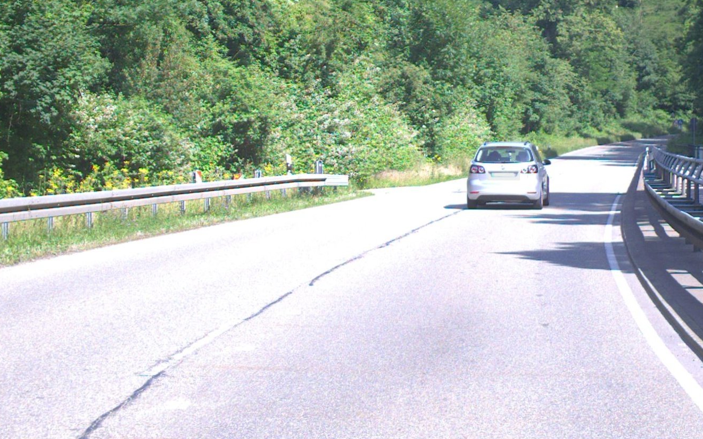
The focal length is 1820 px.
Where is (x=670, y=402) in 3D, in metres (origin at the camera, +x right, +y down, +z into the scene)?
(1.90, 1.09, 10.86)

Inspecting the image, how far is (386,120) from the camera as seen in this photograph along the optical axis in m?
65.2

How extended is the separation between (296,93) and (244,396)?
53.7m

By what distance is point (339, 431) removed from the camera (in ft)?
31.6

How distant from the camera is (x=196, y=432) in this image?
9594mm

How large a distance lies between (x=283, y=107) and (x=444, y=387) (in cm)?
4517

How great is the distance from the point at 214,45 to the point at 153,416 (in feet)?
168

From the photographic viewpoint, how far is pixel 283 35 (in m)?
66.0

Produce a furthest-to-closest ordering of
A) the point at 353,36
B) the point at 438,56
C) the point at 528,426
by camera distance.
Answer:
1. the point at 438,56
2. the point at 353,36
3. the point at 528,426

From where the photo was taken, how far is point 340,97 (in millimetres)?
65831

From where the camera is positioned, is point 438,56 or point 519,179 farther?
point 438,56

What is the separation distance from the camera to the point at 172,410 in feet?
33.7

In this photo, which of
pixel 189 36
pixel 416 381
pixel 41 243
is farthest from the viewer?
pixel 189 36

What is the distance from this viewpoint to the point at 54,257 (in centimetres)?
2310

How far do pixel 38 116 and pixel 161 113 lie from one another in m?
6.72

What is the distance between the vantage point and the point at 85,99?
4431 cm

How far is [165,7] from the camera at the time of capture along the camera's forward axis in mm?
53394

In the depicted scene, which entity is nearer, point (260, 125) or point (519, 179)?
point (519, 179)

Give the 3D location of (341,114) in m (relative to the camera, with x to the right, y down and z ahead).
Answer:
(-0.37, -3.66, 63.98)

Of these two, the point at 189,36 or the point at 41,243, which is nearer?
the point at 41,243

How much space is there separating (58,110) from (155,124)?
7069mm

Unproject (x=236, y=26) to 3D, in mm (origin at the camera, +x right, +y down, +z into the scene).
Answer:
(-3845, -6378, 60687)

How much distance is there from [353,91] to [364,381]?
53566 mm
